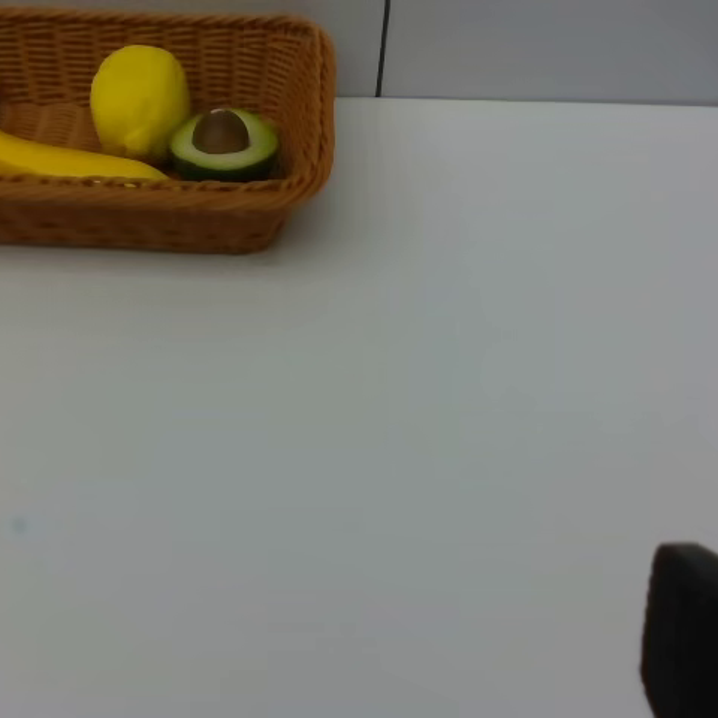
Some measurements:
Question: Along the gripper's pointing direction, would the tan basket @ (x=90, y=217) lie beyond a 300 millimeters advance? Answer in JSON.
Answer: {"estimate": true}

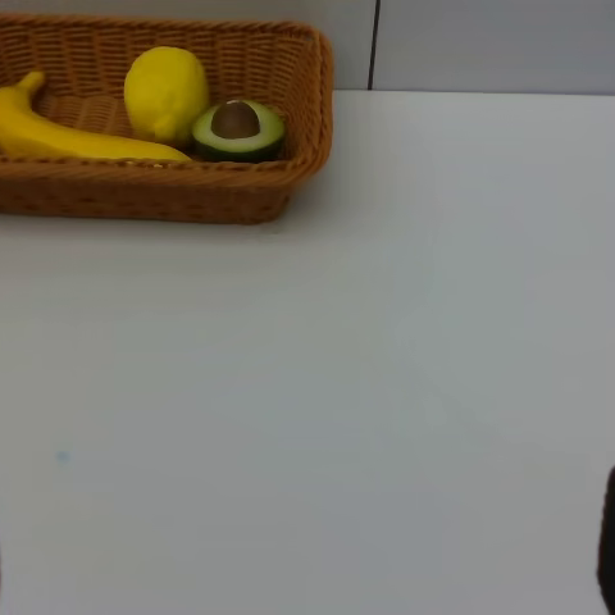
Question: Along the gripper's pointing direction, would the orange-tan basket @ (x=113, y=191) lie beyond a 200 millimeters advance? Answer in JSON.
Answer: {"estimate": true}

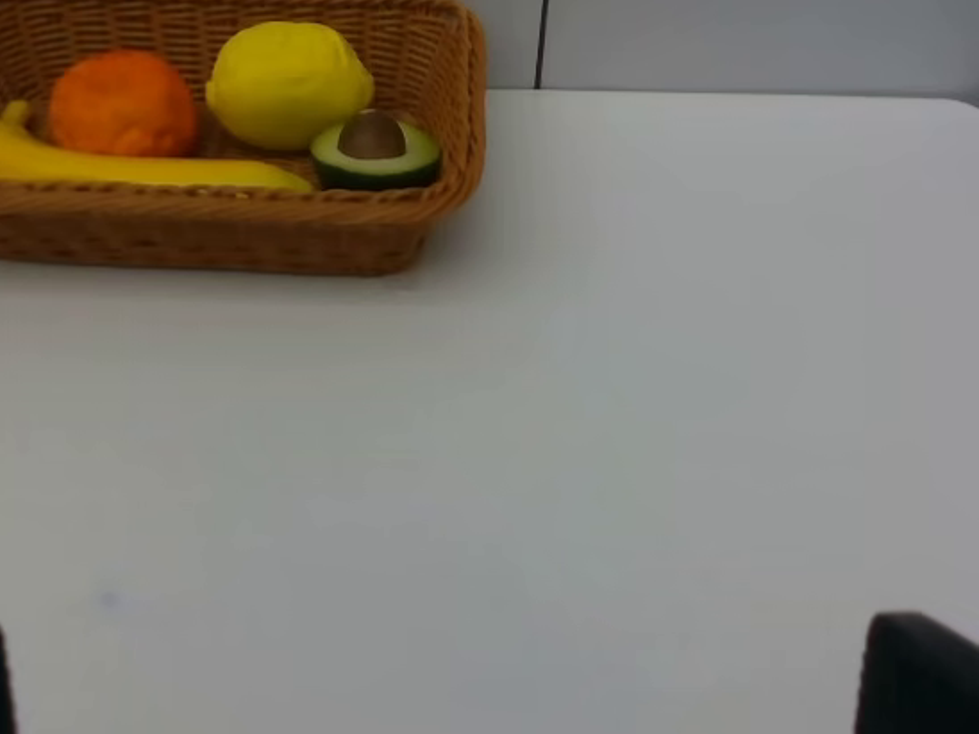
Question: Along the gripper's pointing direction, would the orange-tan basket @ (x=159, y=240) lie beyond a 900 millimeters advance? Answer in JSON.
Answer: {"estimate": false}

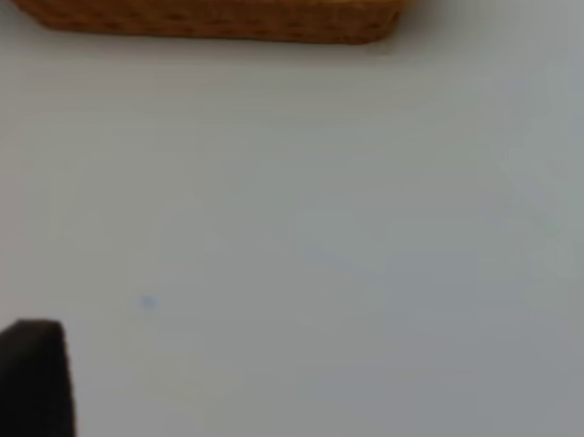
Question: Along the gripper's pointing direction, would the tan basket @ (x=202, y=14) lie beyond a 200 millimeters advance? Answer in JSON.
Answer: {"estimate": true}

